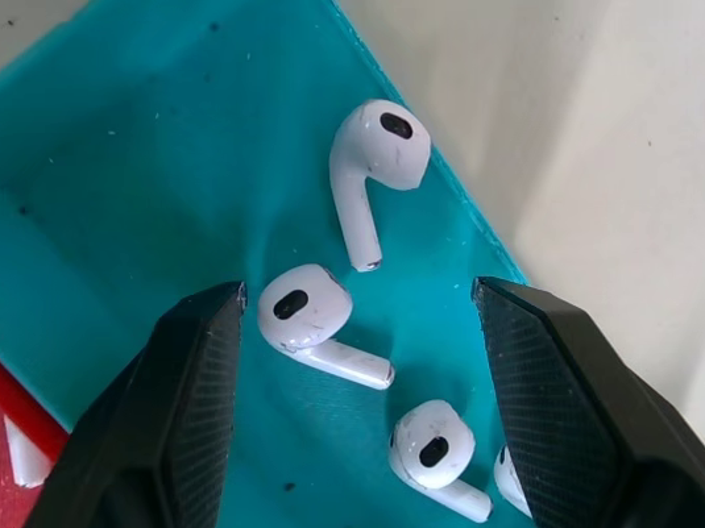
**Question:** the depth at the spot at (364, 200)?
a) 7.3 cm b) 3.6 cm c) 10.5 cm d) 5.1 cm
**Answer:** c) 10.5 cm

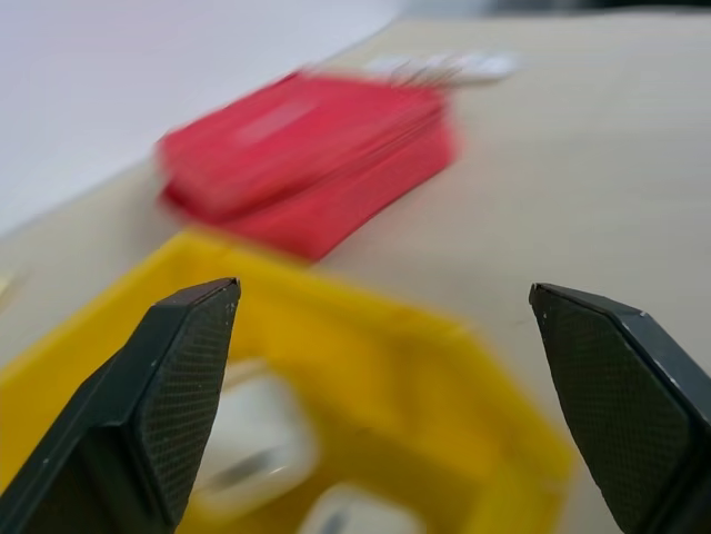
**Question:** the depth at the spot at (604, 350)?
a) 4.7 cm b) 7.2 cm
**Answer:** b) 7.2 cm

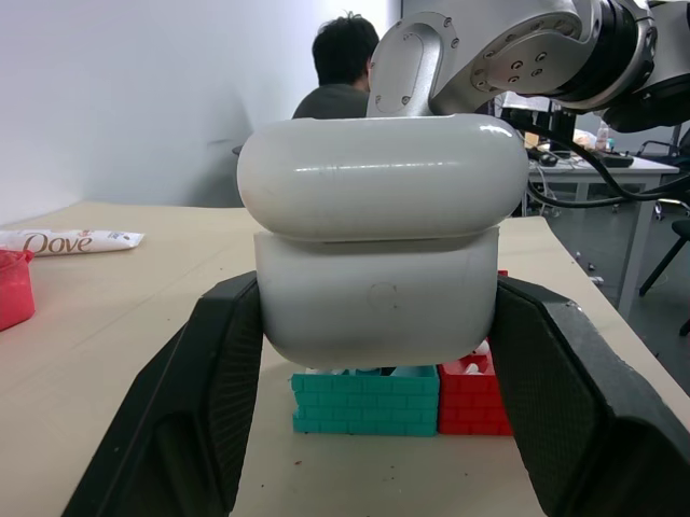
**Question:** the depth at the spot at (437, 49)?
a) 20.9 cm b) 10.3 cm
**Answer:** a) 20.9 cm

